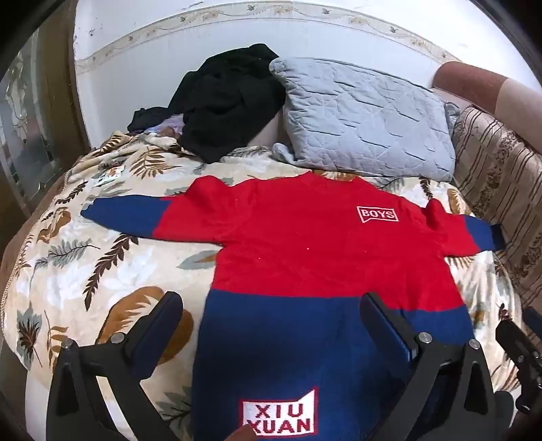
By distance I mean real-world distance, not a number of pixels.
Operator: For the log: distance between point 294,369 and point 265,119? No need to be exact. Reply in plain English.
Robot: The distance from point 294,369 to point 265,119 is 60 centimetres.
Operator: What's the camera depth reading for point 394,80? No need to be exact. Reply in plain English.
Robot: Point 394,80 sits 42 centimetres from the camera.
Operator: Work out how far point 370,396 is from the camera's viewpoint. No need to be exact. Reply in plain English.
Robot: The z-distance from the camera to point 370,396 is 14 centimetres.
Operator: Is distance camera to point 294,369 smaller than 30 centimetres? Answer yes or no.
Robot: Yes.
